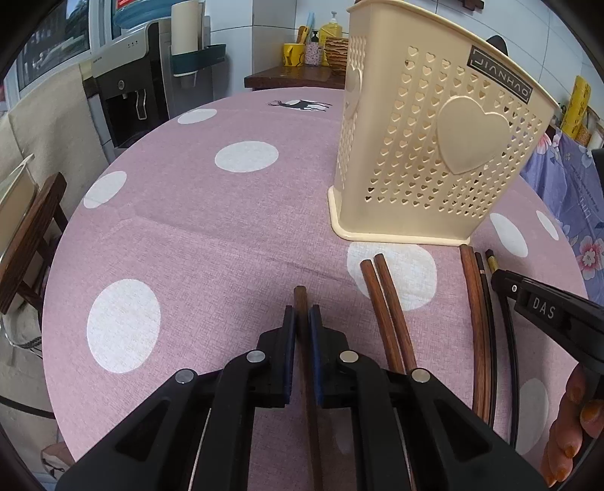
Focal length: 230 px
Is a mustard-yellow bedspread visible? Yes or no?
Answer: no
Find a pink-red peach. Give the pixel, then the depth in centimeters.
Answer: I can't see the pink-red peach here.
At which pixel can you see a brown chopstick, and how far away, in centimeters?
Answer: column 300, row 298, 13.4 centimetres
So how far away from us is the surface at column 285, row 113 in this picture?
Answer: Estimated at 31.1 centimetres.
